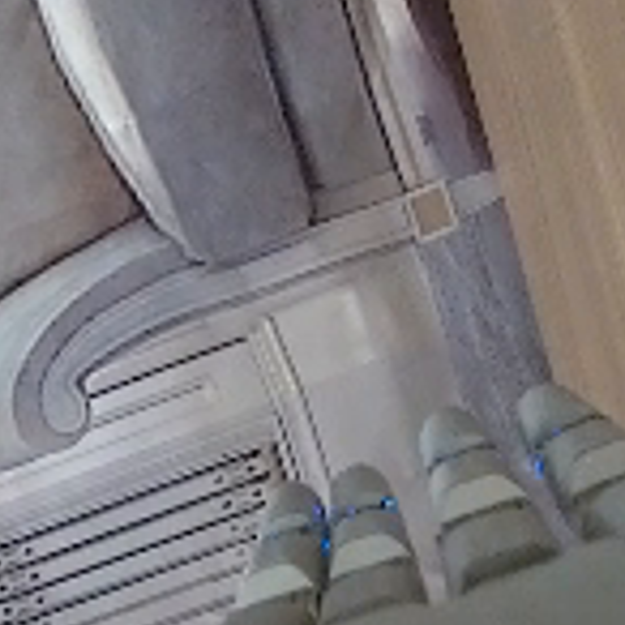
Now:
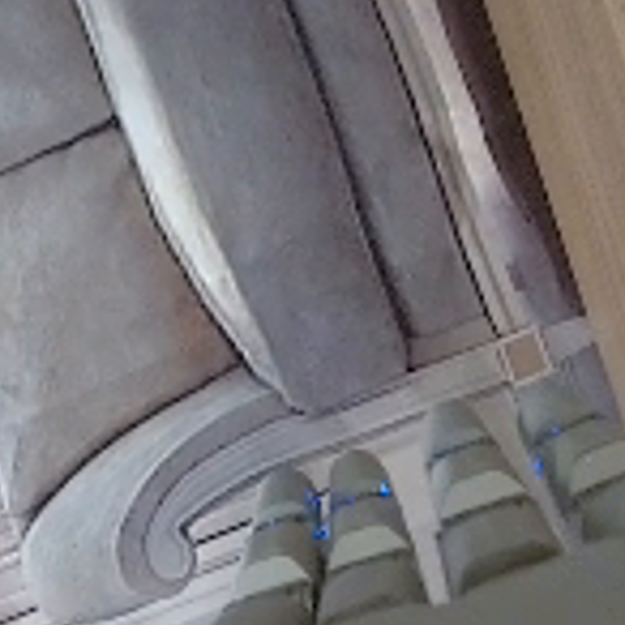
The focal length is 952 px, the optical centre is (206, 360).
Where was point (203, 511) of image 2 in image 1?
[98, 364]
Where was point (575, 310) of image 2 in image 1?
[483, 164]
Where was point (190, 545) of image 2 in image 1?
[84, 399]
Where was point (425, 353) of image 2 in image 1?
[330, 206]
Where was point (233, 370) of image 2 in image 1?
[133, 220]
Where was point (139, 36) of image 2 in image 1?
out of view
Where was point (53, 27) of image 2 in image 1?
out of view
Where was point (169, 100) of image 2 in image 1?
out of view
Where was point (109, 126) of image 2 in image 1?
out of view
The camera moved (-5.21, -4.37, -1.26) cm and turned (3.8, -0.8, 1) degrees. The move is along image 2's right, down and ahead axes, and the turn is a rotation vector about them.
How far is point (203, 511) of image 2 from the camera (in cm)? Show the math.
In image 1: (98, 364)
Lens distortion: small, but non-square pixels can throw off triangulation
Depth ≈ 55.8 cm
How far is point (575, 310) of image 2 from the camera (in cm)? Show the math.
In image 1: (483, 164)
Lens distortion: small, but non-square pixels can throw off triangulation
Depth ≈ 56.2 cm
